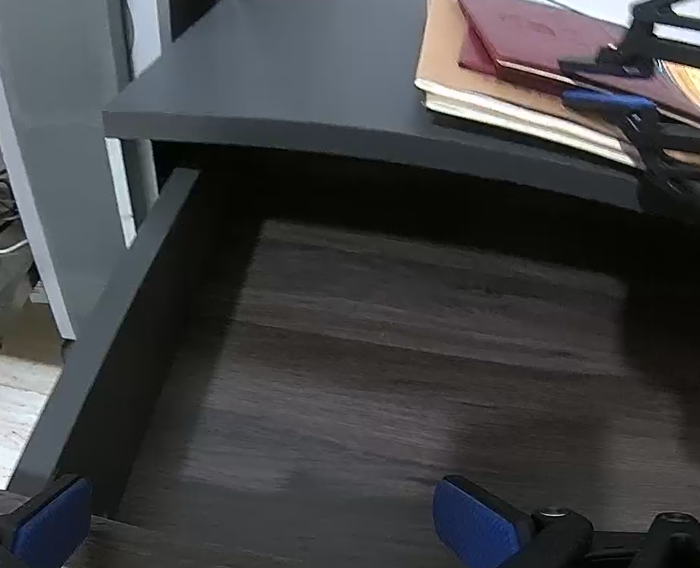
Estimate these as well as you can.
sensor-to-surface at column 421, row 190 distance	19 inches
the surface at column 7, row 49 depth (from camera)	21 inches
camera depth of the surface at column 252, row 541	11 inches
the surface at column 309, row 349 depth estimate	14 inches
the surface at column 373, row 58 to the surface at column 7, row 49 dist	17 inches
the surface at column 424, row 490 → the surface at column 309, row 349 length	5 inches
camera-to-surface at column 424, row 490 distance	12 inches
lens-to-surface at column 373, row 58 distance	15 inches
